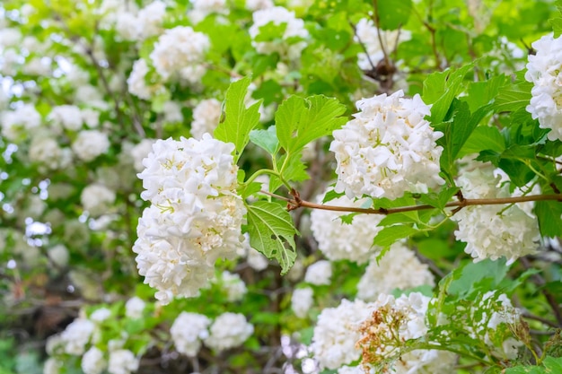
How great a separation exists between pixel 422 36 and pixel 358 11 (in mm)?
268

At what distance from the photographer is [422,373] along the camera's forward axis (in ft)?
3.43

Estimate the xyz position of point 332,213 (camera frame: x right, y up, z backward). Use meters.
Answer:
(0.16, -0.08, -1.77)

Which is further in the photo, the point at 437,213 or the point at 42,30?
the point at 42,30

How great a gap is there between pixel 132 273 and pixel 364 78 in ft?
8.16

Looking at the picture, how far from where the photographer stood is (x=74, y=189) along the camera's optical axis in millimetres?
3289

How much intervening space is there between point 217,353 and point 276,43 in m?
1.67

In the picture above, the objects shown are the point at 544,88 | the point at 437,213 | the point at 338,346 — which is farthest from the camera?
the point at 338,346

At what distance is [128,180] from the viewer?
10.9 ft

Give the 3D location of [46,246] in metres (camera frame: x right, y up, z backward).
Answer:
(-1.45, -0.37, -3.58)

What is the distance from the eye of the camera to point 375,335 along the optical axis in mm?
946

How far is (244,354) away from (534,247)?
7.67 ft

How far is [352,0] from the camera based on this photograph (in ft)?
5.17

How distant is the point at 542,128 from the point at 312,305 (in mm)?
1997

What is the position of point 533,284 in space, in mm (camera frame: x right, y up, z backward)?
(954, -369, -2189)

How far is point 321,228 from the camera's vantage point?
1801 mm

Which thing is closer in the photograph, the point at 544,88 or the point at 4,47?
the point at 544,88

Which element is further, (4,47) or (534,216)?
(4,47)

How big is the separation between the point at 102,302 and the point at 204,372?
0.72m

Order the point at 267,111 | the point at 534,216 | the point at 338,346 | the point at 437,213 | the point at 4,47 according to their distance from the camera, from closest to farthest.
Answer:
the point at 437,213 < the point at 534,216 < the point at 338,346 < the point at 267,111 < the point at 4,47

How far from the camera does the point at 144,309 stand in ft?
8.73

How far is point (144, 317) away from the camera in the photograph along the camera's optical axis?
2.63 metres

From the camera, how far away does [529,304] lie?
86.2 inches
